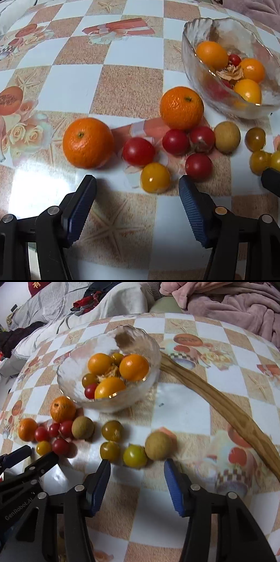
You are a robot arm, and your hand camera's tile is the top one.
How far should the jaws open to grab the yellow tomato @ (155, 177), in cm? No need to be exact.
2 centimetres
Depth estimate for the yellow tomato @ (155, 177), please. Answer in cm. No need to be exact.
11 centimetres
